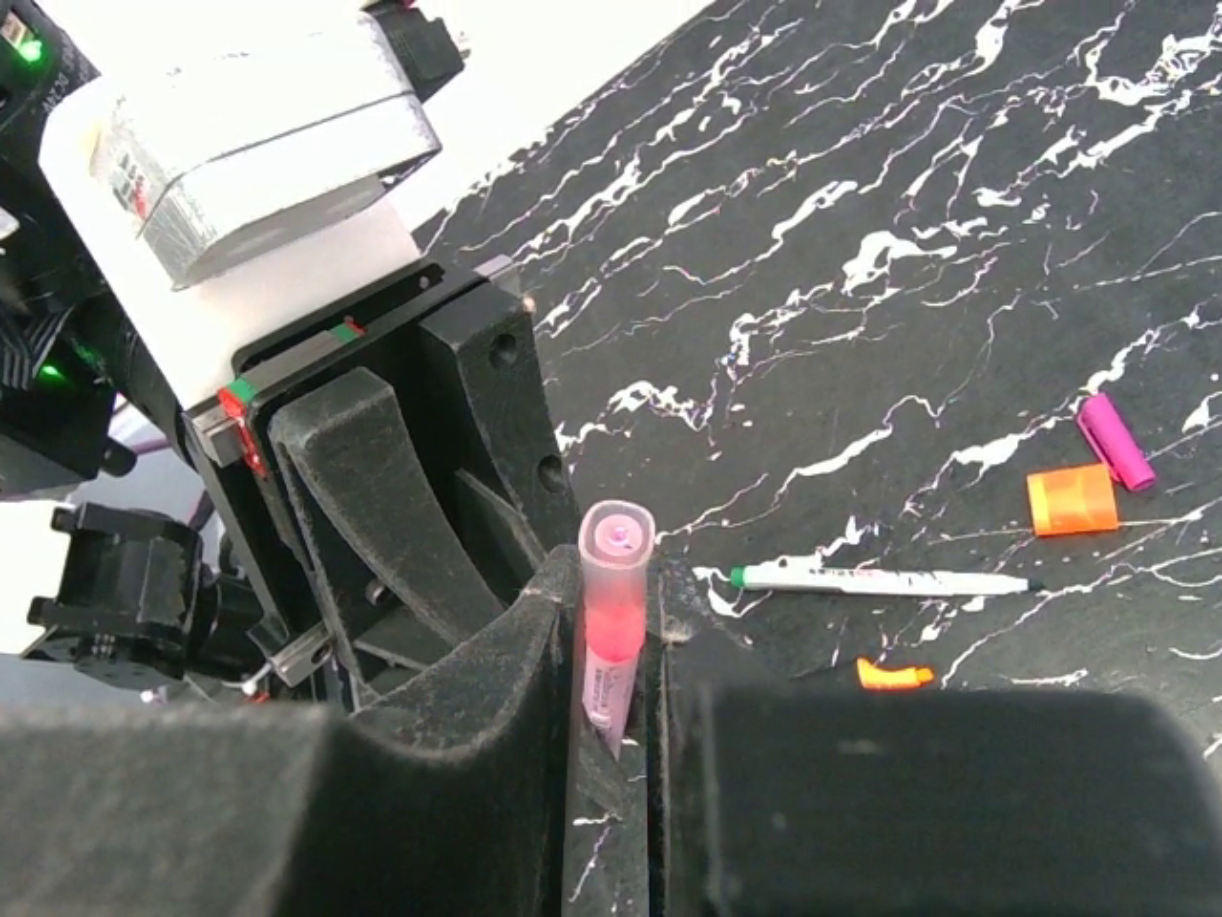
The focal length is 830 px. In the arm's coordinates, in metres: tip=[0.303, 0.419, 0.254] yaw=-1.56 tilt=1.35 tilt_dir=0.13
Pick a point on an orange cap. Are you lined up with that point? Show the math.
Orange cap: at (1072, 507)
Spot straight below the gripper: (902, 728)
Gap right in the picture ~ 0.082 m
Gap up in the picture ~ 0.078 m
Picture right, in the arm's axes = (cos(yaw), sin(yaw)) = (cos(-1.56), sin(-1.56)) = (0.011, -1.000)
Picture up, in the arm's axes = (-sin(yaw), cos(yaw)) = (1.000, 0.011)
Move = gap right * picture right + gap up * picture up = 0.082 * (0.011, -1.000) + 0.078 * (1.000, 0.011) = (0.079, -0.081) m
Target = tip + move = (0.303, 0.419) + (0.079, -0.081) = (0.382, 0.338) m
Length of the move = sqrt(0.079**2 + (-0.081)**2) = 0.113 m
Lined up (within 0.02 m)? 0.113 >= 0.02, so no
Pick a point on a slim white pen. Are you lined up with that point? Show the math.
Slim white pen: at (930, 583)
Spot straight below the gripper: (902, 728)
Gap right in the picture ~ 0.022 m
Gap up in the picture ~ 0.057 m
Picture right, in the arm's axes = (cos(yaw), sin(yaw)) = (cos(-1.56), sin(-1.56)) = (0.011, -1.000)
Picture up, in the arm's axes = (-sin(yaw), cos(yaw)) = (1.000, 0.011)
Move = gap right * picture right + gap up * picture up = 0.022 * (0.011, -1.000) + 0.057 * (1.000, 0.011) = (0.057, -0.021) m
Target = tip + move = (0.303, 0.419) + (0.057, -0.021) = (0.360, 0.398) m
Length of the move = sqrt(0.057**2 + (-0.021)**2) = 0.061 m
Lined up (within 0.02 m)? 0.061 >= 0.02, so no
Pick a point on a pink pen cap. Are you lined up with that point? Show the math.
Pink pen cap: at (1100, 421)
Spot straight below the gripper: (902, 728)
Gap right in the picture ~ 0.099 m
Gap up in the picture ~ 0.113 m
Picture right, in the arm's axes = (cos(yaw), sin(yaw)) = (cos(-1.56), sin(-1.56)) = (0.011, -1.000)
Picture up, in the arm's axes = (-sin(yaw), cos(yaw)) = (1.000, 0.011)
Move = gap right * picture right + gap up * picture up = 0.099 * (0.011, -1.000) + 0.113 * (1.000, 0.011) = (0.114, -0.098) m
Target = tip + move = (0.303, 0.419) + (0.114, -0.098) = (0.417, 0.321) m
Length of the move = sqrt(0.114**2 + (-0.098)**2) = 0.150 m
Lined up (within 0.02 m)? 0.150 >= 0.02, so no
